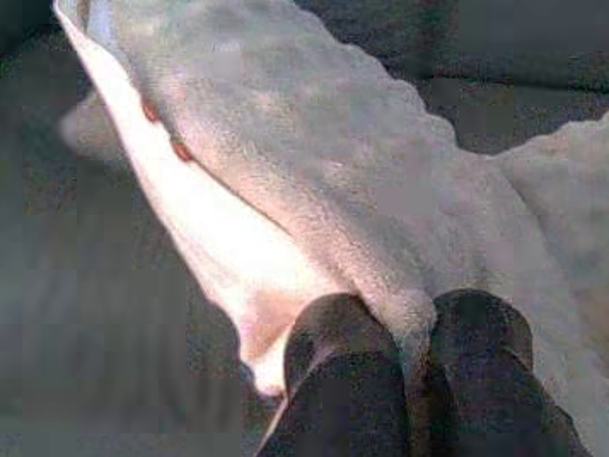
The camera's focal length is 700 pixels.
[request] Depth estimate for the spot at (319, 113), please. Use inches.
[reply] It's roughly 5.1 in from the lens.
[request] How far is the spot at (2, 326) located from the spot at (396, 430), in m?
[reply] approx 0.524 m
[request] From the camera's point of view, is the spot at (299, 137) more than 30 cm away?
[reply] No
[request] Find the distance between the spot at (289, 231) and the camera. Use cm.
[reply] I'd estimate 10.2 cm.
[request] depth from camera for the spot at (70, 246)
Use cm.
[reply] Maybe 54.4 cm.
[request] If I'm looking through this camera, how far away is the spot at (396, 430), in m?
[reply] It's about 0.064 m away.
